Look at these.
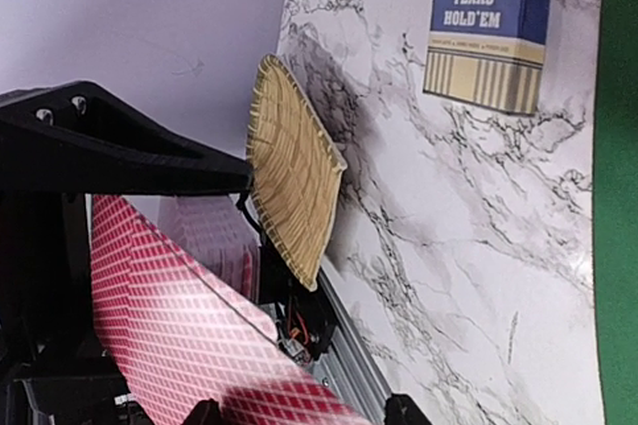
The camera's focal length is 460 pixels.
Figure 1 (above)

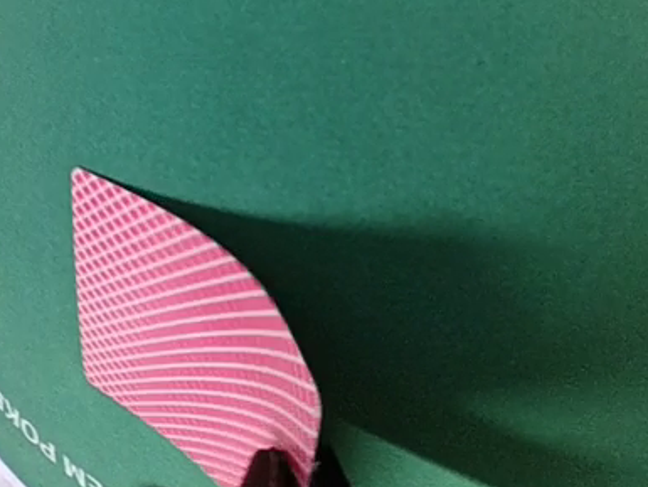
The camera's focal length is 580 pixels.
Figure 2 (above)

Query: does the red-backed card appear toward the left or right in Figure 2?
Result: Left
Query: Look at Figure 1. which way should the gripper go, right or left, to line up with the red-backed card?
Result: Left
